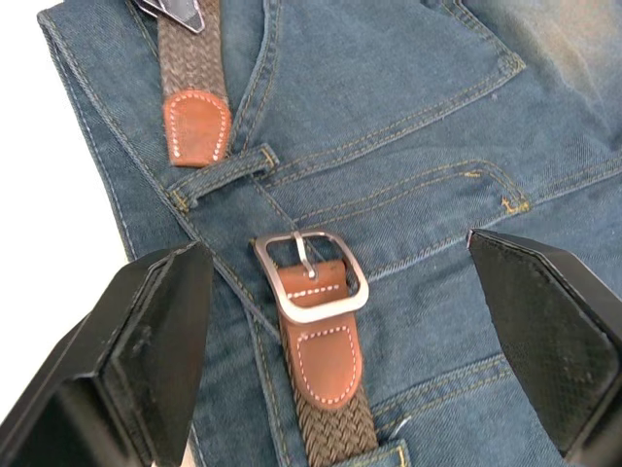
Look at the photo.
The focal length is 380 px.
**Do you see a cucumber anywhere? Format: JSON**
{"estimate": false}

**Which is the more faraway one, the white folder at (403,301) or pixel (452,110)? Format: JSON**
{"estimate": null}

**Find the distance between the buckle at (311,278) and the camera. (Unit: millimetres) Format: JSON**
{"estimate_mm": 161}

